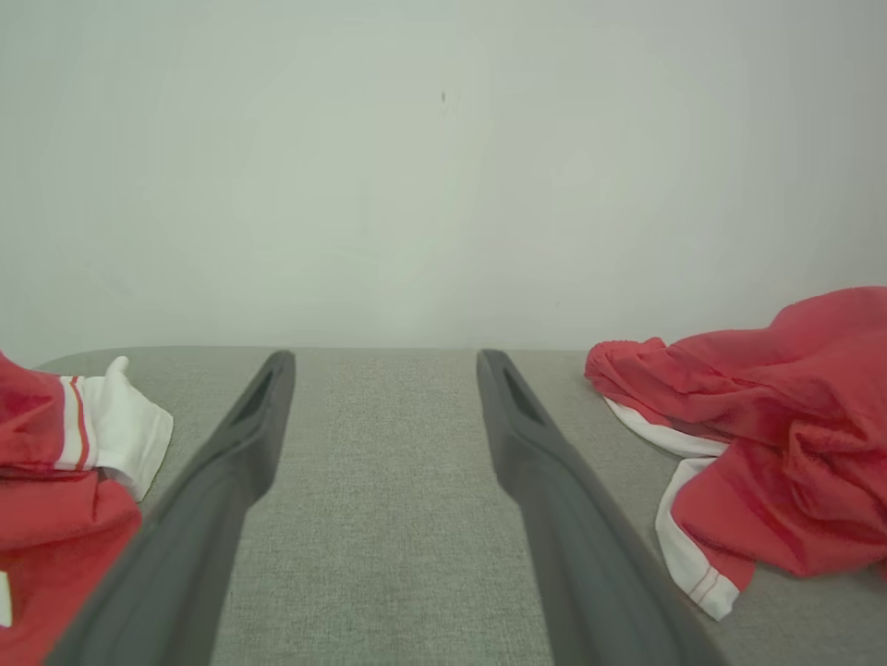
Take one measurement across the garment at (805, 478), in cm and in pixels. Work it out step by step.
True size ≈ 15.3 cm
Edge pixels: (771, 321), (827, 573)
Size in pixels = sqrt((827 - 771)^2 + (573 - 321)^2) = 258 px
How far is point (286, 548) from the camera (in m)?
0.240
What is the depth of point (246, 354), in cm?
45.2
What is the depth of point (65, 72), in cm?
47.9
